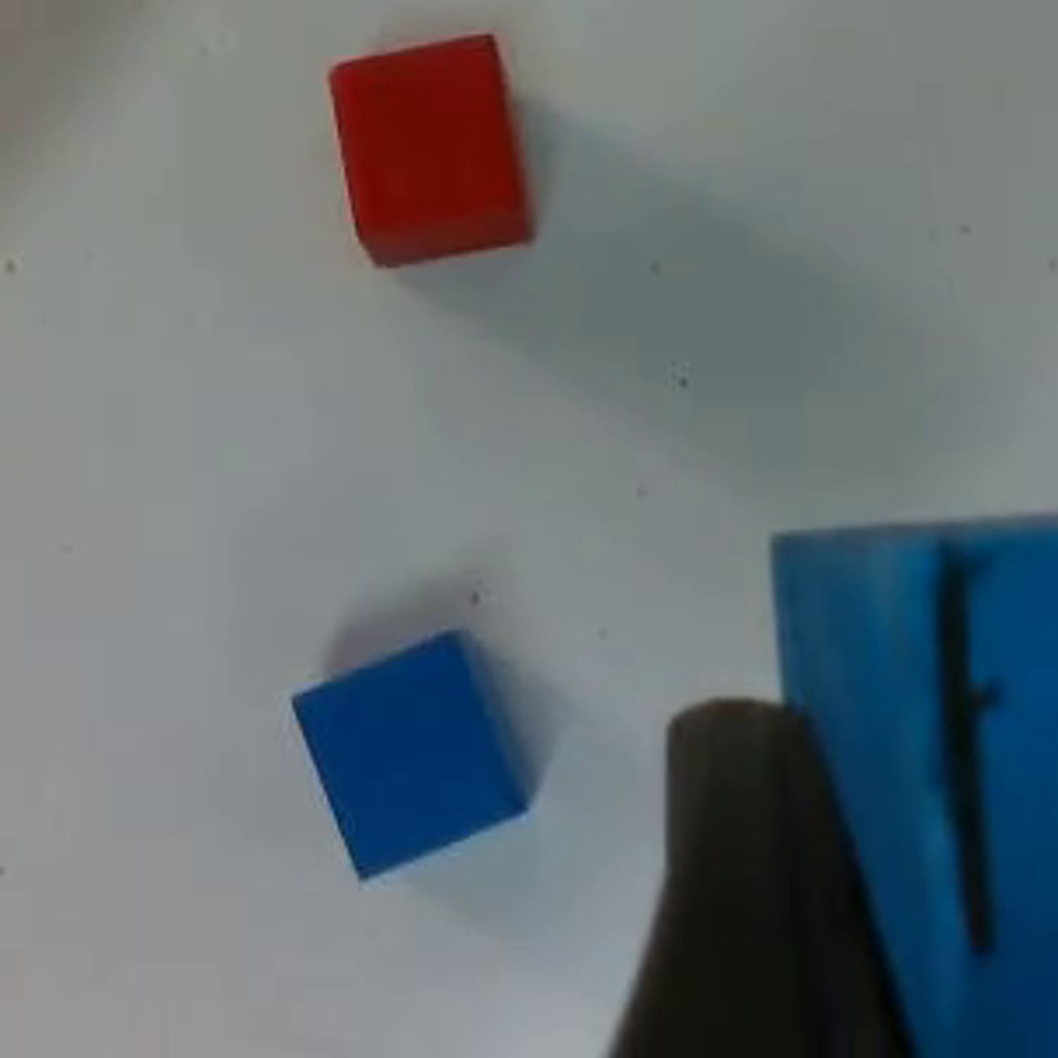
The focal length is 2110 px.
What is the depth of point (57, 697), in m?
0.36
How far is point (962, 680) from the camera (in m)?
0.09
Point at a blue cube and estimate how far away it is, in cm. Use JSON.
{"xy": [408, 749], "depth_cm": 32.8}
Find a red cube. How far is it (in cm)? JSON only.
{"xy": [426, 140], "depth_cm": 34.8}
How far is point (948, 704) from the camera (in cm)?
8.7
